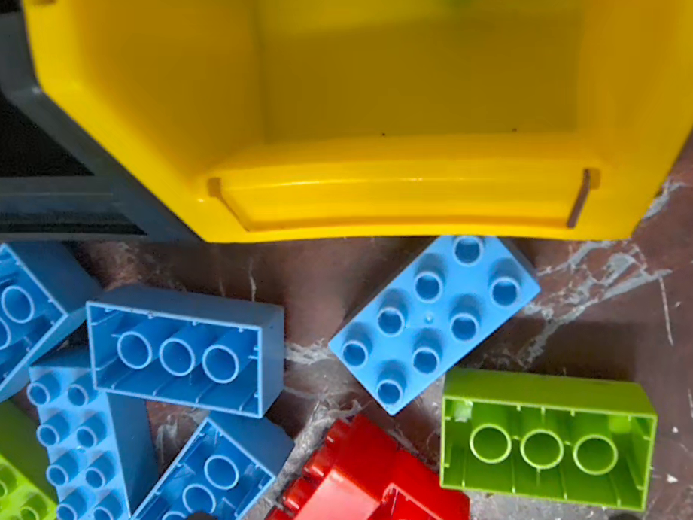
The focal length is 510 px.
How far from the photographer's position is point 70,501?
0.712 ft

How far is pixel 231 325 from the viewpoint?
17.6 centimetres

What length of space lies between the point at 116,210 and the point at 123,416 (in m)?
0.093

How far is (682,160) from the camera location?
0.143 metres

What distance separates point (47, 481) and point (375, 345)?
157 mm

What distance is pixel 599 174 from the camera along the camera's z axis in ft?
0.334

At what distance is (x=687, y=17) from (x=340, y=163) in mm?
72

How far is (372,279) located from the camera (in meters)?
0.184

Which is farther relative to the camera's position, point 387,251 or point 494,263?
point 387,251

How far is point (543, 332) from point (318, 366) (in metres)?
0.085

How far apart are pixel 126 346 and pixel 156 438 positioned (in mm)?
52

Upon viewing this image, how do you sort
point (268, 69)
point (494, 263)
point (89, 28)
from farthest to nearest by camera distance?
point (268, 69) → point (494, 263) → point (89, 28)

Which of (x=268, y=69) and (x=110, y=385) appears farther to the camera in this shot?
(x=110, y=385)

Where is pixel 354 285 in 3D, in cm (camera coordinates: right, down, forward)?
(0.4, 0.8, 18.6)

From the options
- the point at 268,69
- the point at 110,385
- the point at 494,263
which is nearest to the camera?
the point at 494,263

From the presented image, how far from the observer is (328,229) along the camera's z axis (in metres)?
0.133

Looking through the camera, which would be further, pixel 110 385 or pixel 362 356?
pixel 110 385

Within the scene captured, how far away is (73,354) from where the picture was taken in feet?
0.703

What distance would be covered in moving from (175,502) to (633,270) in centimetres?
18.7

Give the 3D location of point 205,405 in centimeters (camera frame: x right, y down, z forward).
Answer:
(-4.8, 4.7, 18.6)

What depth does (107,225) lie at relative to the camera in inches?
6.43

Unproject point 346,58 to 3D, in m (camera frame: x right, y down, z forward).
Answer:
(0.001, -0.061, 0.163)

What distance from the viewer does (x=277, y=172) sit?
0.122m
